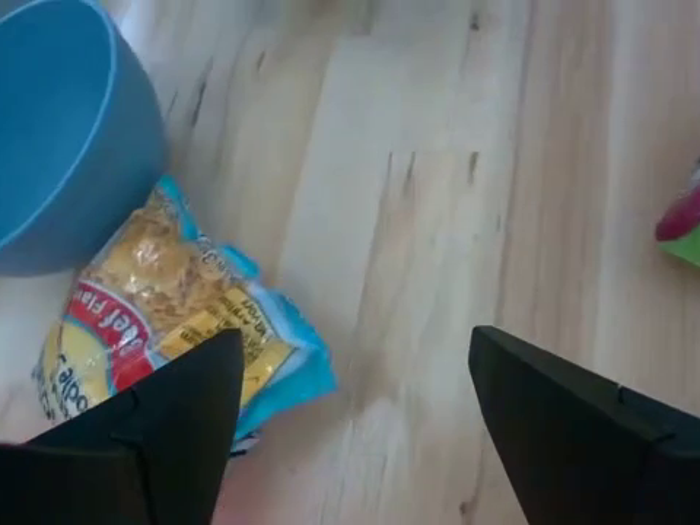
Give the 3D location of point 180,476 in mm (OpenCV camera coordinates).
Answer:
(-25, 32, 68)

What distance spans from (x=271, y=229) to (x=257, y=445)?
0.098 m

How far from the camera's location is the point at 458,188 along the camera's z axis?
203 mm

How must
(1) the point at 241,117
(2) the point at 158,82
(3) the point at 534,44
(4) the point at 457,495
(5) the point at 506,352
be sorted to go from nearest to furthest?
(5) the point at 506,352 < (4) the point at 457,495 < (3) the point at 534,44 < (1) the point at 241,117 < (2) the point at 158,82

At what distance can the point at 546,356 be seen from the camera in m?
0.091

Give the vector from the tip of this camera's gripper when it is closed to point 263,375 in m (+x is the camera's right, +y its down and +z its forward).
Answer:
(-0.032, 0.017, 0.042)

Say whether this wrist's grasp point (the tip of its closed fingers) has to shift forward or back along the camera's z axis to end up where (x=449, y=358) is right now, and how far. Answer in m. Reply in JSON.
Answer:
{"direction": "forward", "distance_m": 0.072}

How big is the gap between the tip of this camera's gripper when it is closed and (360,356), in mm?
85

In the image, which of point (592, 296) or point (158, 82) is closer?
point (592, 296)

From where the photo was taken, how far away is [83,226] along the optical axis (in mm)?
204

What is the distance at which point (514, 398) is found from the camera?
3.53 inches

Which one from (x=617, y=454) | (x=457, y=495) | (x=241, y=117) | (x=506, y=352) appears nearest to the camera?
(x=617, y=454)

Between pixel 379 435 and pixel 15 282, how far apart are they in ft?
0.807

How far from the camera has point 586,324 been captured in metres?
0.170

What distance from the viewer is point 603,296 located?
17.2 cm

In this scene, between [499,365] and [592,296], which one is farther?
[592,296]

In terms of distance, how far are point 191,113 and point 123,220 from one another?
8.7 cm

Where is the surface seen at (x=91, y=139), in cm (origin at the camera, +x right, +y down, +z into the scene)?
(-10.4, -4.9, 18.3)

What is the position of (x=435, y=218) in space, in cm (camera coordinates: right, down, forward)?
(3.6, -1.9, 20.2)

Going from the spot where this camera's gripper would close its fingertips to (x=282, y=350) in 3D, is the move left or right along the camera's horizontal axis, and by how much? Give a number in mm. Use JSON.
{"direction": "left", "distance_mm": 26}

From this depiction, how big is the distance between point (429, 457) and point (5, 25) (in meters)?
0.301

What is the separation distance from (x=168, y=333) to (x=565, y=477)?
129 mm

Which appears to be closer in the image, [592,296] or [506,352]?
[506,352]

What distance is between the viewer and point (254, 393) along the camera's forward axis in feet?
0.494

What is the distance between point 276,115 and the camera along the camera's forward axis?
252 mm

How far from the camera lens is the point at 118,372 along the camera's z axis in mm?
158
